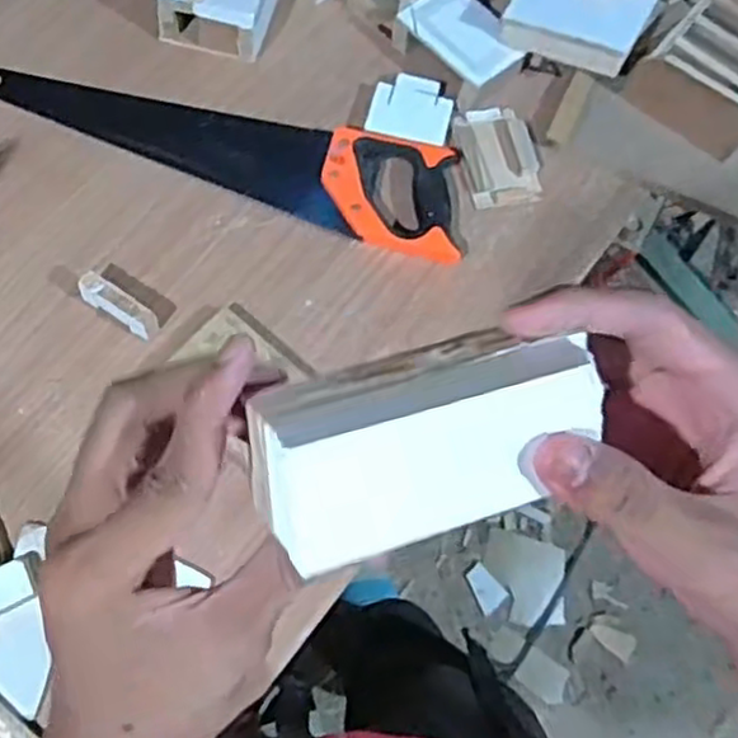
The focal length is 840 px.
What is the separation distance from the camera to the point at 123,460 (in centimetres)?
24.9

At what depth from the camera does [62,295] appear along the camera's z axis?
76.6 centimetres

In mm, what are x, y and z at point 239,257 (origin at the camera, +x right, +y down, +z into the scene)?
(-128, -110, 805)

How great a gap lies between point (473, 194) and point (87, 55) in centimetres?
43.2

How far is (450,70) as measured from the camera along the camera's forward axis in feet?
2.797

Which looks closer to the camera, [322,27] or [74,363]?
[74,363]

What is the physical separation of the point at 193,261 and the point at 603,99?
45.0cm

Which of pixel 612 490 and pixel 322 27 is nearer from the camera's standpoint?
pixel 612 490

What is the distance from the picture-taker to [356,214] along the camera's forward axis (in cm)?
80.7

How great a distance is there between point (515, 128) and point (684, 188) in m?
0.178

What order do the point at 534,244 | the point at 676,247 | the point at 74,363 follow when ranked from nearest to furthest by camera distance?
the point at 74,363, the point at 534,244, the point at 676,247

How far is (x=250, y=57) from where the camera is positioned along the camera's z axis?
2.805ft

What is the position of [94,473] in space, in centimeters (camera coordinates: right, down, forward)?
(-8.4, 3.1, 24.9)

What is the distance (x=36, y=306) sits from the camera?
0.758 meters

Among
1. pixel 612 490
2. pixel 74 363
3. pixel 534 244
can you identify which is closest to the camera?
pixel 612 490

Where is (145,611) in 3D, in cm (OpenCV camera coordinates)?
(-6.6, 7.1, 24.6)

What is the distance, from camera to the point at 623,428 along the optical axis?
0.316 meters

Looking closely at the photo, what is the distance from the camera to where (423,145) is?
2.758ft

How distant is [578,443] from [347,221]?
57.7 centimetres

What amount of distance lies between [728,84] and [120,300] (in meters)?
0.640

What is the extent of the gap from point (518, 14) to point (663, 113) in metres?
0.181

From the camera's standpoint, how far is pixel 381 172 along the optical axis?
2.760 feet

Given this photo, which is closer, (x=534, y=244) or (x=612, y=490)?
(x=612, y=490)
